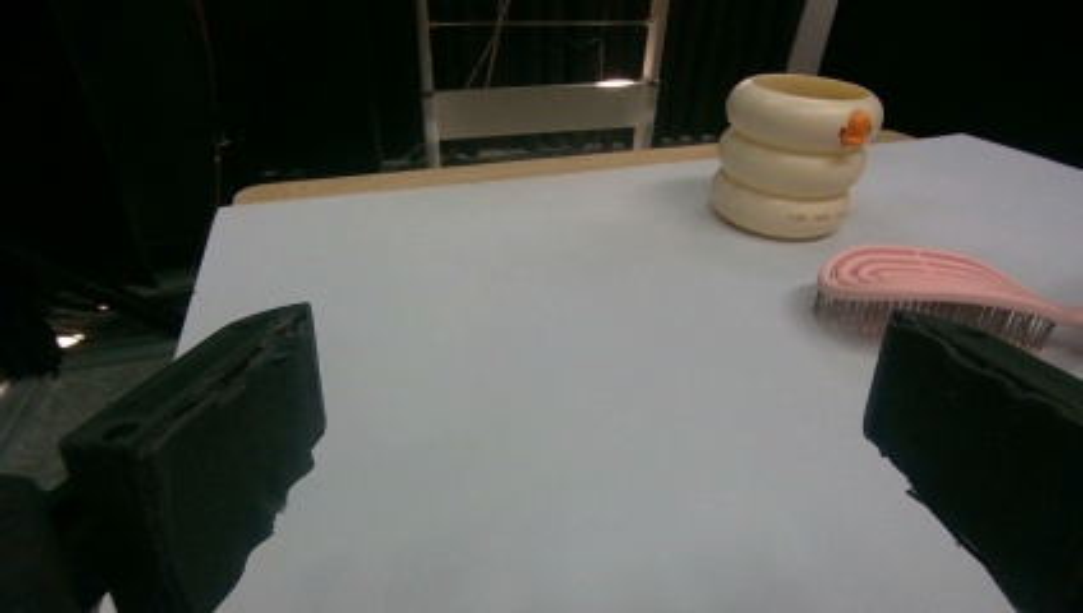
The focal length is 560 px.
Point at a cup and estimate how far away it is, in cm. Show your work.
Location: (805, 118)
Edges: (718, 142), (862, 169)
Span in pixels = sqrt((862 - 718)^2 + (169 - 142)^2) = 147 px
Physical span ≈ 9.8 cm
Depth = focal length * physical span / span in pixels = 560 * 9.8 / 147 = 37.3 cm
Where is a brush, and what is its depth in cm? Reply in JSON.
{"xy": [877, 279], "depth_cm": 30.3}
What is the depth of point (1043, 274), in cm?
37.9
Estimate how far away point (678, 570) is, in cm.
19.1
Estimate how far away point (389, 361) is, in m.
0.279
